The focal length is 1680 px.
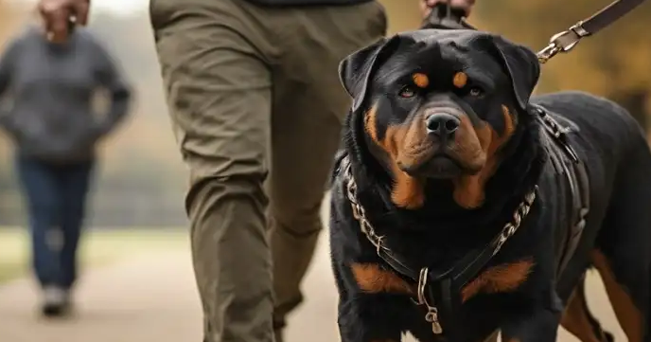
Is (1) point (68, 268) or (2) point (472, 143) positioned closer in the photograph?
(2) point (472, 143)

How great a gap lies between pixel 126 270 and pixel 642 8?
26.3 feet

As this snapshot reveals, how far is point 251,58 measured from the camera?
5949mm

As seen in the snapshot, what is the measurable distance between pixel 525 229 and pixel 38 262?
8714 millimetres

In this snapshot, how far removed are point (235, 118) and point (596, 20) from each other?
1.31 meters

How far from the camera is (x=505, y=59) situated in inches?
192

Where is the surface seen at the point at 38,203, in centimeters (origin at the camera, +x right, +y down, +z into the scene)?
(-221, 25, 1301)

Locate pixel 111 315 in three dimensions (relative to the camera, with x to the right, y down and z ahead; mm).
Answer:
(-1762, 1183, 13860)

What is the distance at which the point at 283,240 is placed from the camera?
6649 millimetres

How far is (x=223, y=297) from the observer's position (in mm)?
5714

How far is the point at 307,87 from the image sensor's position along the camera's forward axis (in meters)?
6.14

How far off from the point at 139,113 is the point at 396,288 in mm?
61295

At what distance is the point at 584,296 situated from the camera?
21.1 ft

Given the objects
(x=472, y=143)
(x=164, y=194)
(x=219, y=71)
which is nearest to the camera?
(x=472, y=143)

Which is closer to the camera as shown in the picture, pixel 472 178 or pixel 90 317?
pixel 472 178

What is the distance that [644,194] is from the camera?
6.08m

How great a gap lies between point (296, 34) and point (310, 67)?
5.5 inches

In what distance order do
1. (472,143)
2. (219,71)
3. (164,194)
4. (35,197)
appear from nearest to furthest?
(472,143) < (219,71) < (35,197) < (164,194)

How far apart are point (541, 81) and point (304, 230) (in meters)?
13.2

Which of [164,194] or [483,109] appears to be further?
[164,194]

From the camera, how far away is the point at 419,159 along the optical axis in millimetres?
4609

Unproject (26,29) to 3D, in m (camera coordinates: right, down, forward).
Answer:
(-2.37, -1.12, 13.40)

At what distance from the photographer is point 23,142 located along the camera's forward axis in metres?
12.9
